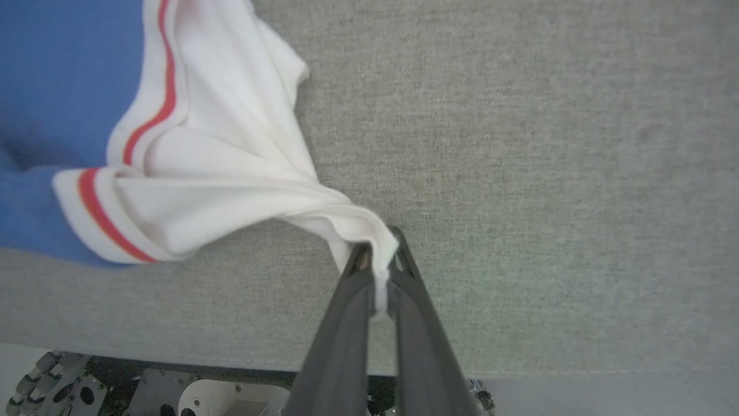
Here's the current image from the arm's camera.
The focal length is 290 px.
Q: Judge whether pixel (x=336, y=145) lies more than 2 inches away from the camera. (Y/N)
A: Y
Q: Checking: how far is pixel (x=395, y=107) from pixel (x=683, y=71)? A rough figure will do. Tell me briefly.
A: It comes to 4 inches.
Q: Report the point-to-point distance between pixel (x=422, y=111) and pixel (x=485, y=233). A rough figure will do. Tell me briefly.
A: Just about 2 inches.
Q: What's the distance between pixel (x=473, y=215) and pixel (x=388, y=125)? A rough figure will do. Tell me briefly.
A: roughly 2 inches
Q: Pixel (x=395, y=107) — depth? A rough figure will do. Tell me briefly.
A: About 4 inches.
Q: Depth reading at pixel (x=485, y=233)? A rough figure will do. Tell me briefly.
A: The camera is 4 inches from pixel (x=485, y=233).
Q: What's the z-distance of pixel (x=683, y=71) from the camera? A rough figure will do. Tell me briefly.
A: That's 4 inches.
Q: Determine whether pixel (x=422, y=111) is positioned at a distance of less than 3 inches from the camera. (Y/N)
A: N
